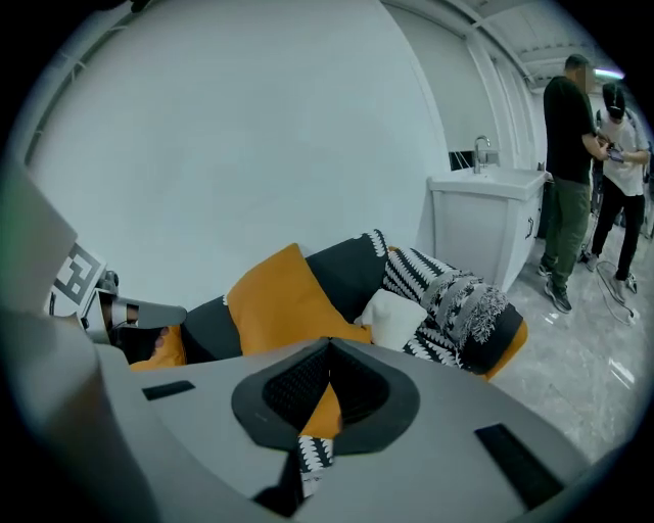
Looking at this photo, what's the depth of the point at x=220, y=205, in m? roughly 0.52 metres
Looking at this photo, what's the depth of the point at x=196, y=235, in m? roughly 0.53 metres
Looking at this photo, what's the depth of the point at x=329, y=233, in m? roughly 0.69 metres
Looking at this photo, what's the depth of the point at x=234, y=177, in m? roughly 0.50 metres
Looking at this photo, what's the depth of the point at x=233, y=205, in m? roughly 0.54 metres
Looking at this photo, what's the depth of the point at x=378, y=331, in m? roughly 0.50 metres
